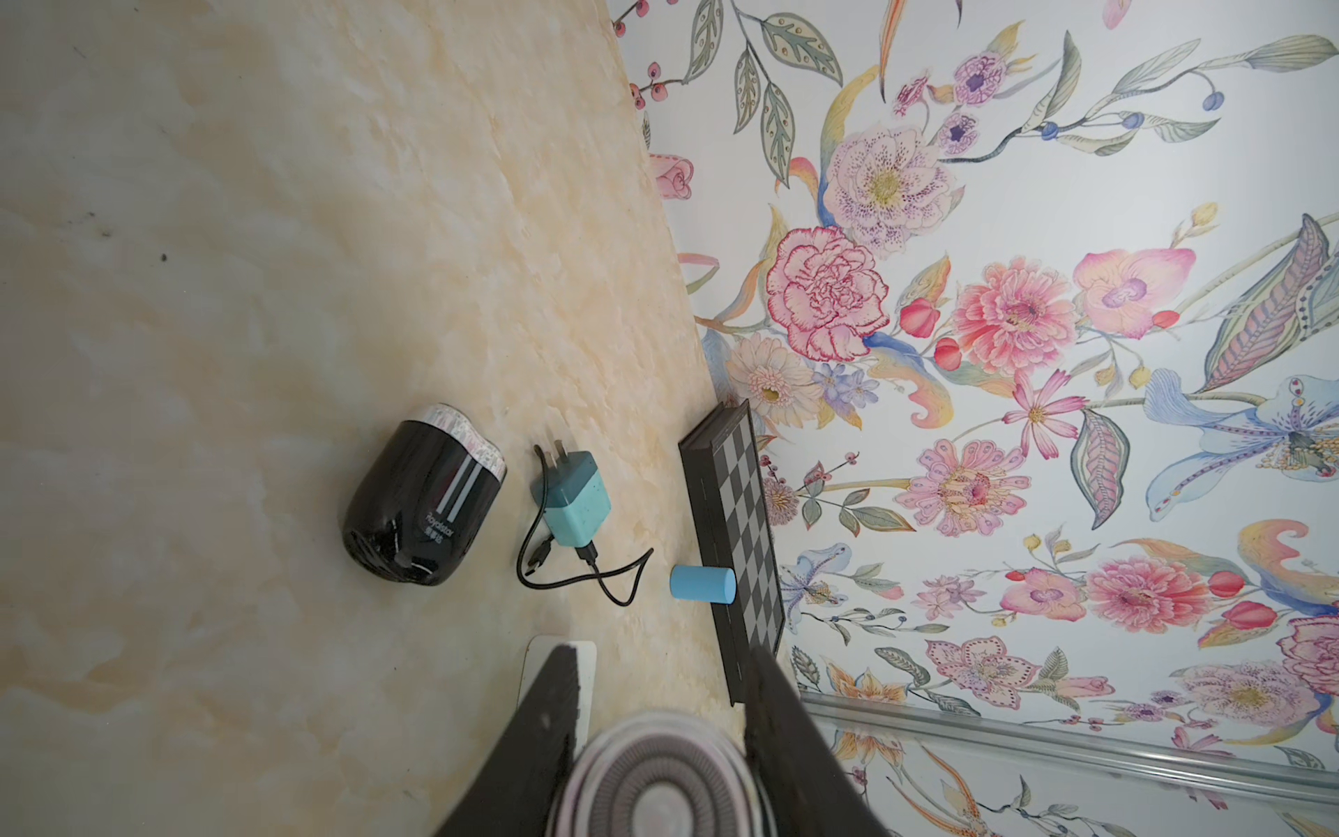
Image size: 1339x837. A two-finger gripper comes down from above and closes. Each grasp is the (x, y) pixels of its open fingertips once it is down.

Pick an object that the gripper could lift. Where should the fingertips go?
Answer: [[554, 421], [575, 557]]

